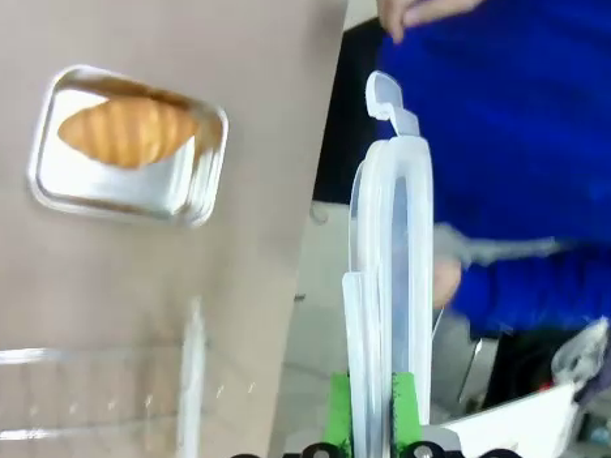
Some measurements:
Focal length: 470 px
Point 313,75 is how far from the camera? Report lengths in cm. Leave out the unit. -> 59.4
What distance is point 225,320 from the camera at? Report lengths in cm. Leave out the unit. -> 55.7
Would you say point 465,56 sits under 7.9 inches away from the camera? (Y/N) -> N
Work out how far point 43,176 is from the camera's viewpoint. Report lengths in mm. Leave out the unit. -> 416
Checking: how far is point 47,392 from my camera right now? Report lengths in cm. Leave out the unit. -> 42.9
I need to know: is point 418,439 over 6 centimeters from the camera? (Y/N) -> Y
